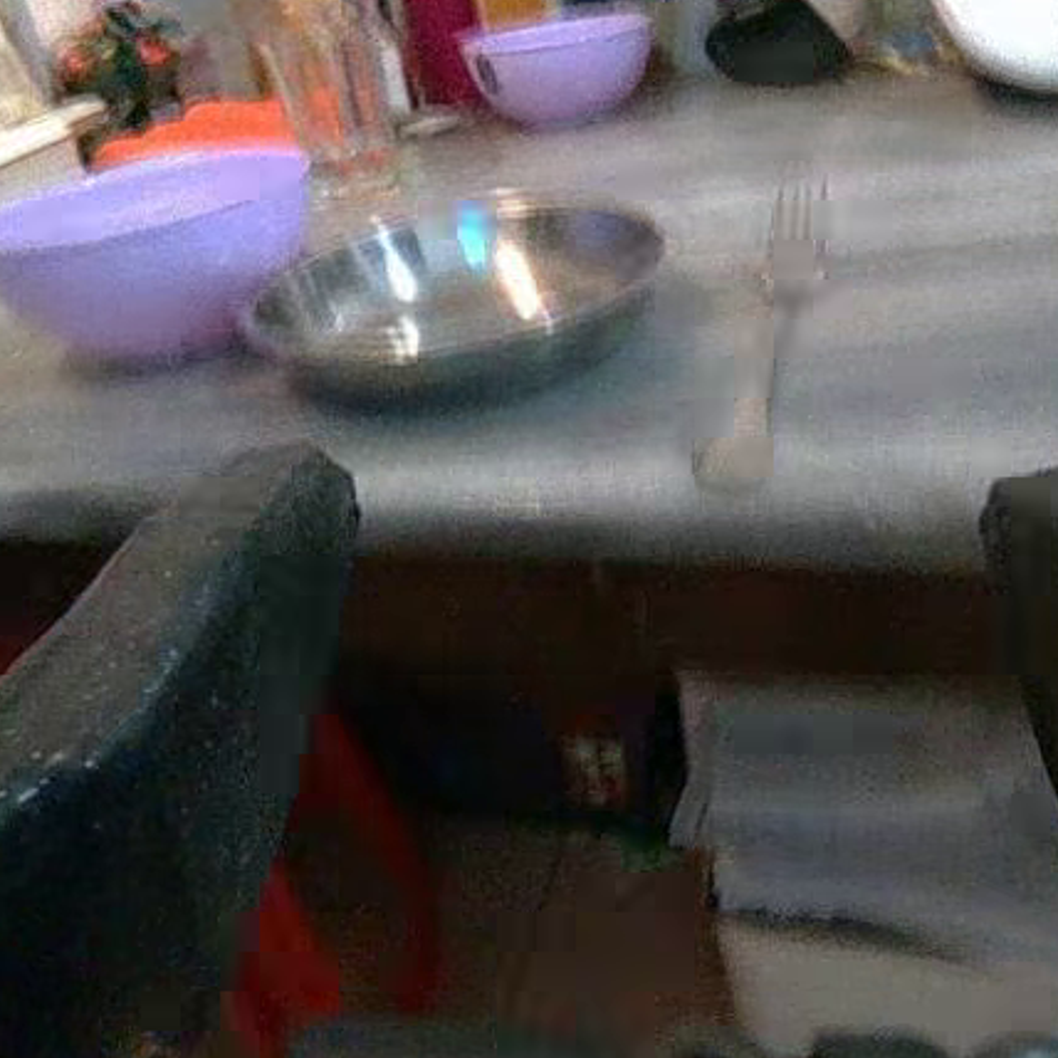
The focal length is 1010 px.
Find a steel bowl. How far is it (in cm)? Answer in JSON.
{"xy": [448, 295], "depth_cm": 40.0}
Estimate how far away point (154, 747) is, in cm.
6.1
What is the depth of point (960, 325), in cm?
31.9
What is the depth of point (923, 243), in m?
0.391
